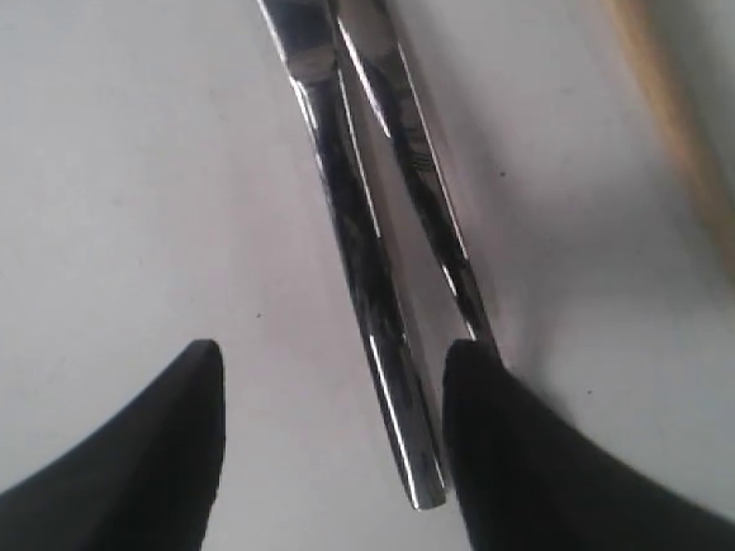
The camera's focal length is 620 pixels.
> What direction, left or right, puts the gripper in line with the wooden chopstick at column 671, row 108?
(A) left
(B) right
B
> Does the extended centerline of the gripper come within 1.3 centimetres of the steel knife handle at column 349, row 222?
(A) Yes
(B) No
B
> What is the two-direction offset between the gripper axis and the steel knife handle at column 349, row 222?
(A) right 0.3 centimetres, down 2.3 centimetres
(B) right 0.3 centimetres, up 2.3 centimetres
B
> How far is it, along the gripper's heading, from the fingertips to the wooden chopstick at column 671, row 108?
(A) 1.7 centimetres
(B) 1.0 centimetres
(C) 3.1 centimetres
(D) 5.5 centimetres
C
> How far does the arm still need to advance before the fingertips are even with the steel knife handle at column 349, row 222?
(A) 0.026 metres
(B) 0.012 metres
A
